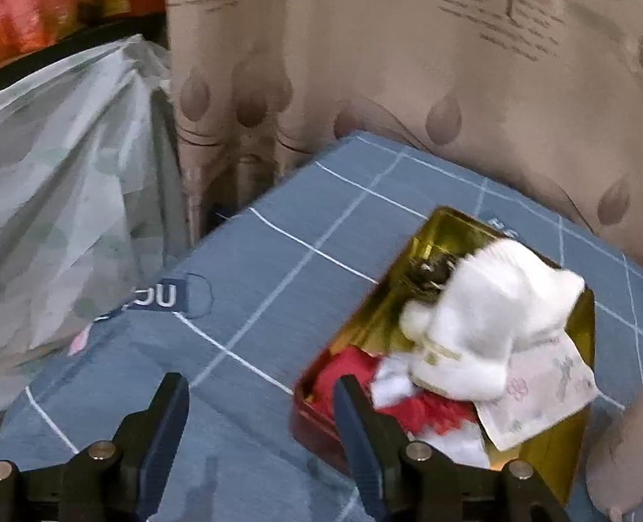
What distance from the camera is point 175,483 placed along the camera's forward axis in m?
0.167

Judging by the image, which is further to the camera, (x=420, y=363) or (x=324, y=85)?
(x=324, y=85)

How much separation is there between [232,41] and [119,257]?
42.9 cm

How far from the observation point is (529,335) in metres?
0.209

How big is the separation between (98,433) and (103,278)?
0.469 meters

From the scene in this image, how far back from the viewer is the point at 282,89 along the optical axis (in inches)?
19.61

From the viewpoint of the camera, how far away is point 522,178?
0.455 meters

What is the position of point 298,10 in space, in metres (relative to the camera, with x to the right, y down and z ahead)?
(-0.015, -0.339, 0.402)

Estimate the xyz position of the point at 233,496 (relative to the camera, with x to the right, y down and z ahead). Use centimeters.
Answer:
(-4.5, 13.4, 16.8)

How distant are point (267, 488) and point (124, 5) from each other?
2.545ft

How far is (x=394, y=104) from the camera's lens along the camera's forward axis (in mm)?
497

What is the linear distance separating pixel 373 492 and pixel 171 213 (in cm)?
75.3

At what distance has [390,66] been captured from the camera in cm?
46.1

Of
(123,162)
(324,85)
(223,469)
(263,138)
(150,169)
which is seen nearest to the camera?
(223,469)

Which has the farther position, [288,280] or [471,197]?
[471,197]

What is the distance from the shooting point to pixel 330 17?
0.422 meters

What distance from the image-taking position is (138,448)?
0.224 feet

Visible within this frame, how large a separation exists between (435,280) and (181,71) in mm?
467

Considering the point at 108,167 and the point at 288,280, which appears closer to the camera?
the point at 288,280

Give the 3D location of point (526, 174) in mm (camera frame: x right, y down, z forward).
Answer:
(300, -126, 448)

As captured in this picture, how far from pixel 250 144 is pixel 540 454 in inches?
26.04

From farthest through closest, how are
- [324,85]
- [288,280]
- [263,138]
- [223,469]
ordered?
[263,138] → [324,85] → [288,280] → [223,469]

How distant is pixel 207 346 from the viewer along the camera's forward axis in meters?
0.240
